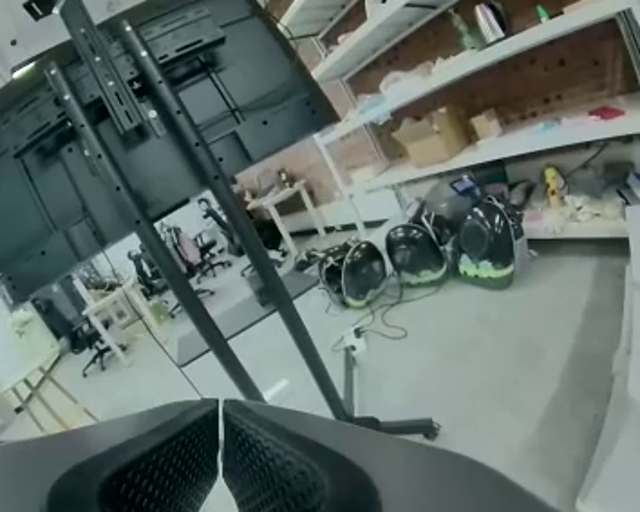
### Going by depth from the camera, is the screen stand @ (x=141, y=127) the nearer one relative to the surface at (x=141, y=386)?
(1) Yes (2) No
(1)

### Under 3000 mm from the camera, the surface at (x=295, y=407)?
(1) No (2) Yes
(2)

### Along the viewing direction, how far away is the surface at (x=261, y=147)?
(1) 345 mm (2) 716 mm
(2)

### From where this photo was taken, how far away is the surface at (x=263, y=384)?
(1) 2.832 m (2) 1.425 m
(2)

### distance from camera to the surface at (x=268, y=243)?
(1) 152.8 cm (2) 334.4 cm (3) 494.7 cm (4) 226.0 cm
(2)

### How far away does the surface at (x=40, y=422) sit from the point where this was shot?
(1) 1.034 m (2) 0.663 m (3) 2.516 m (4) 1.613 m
(4)

